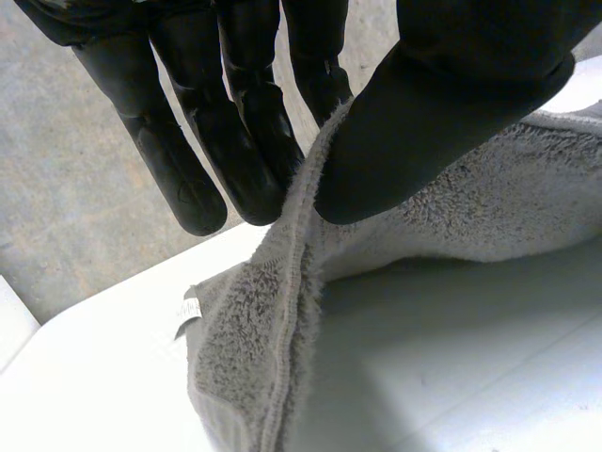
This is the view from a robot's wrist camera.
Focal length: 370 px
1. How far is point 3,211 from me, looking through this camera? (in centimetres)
57.5
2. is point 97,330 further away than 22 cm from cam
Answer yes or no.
Yes.
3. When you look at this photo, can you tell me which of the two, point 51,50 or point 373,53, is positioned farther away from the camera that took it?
point 373,53
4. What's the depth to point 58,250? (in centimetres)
61.0
